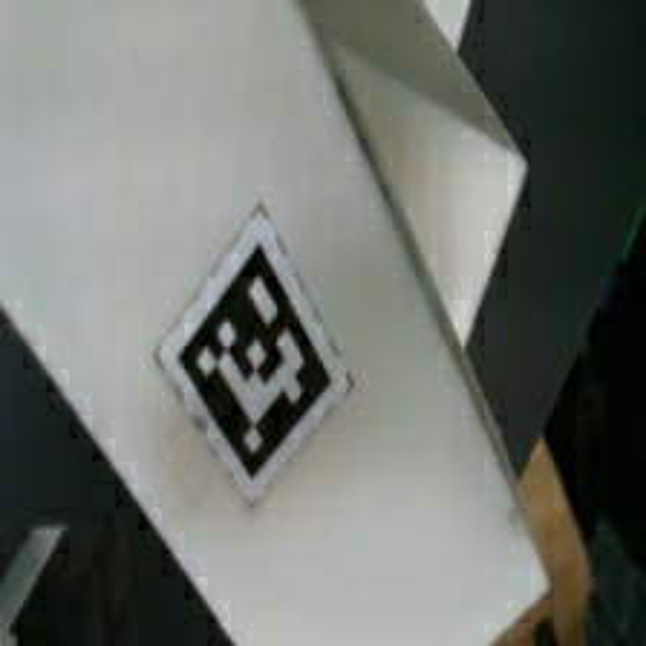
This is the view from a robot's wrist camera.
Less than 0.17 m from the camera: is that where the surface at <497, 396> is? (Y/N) N
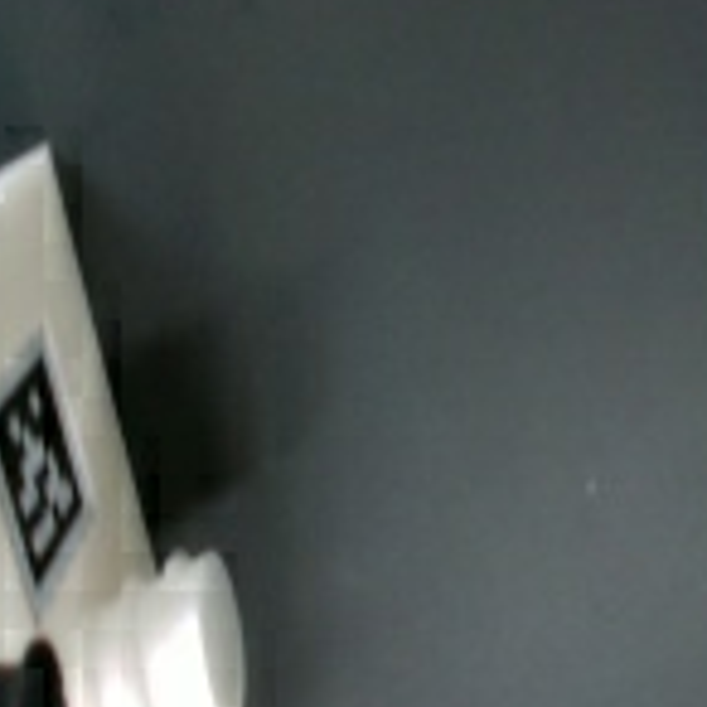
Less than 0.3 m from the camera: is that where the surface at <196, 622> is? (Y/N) Y
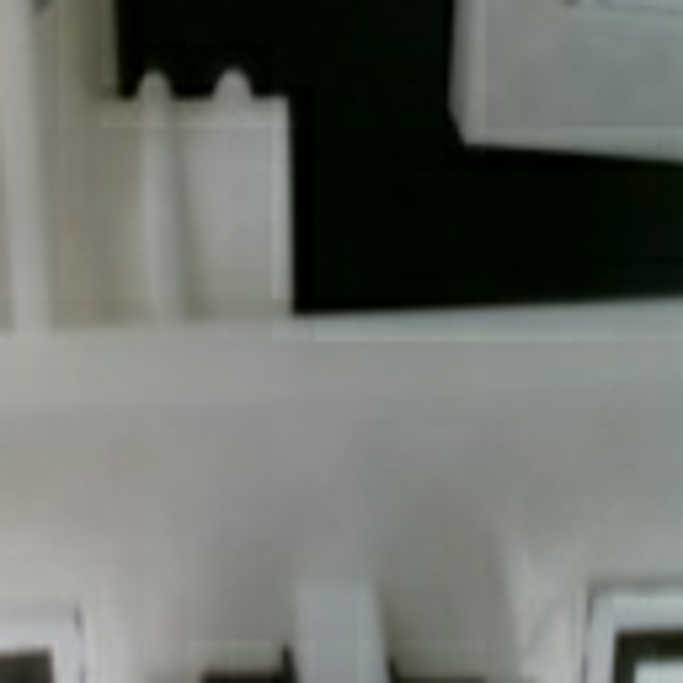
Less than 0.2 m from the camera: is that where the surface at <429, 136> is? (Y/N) Y
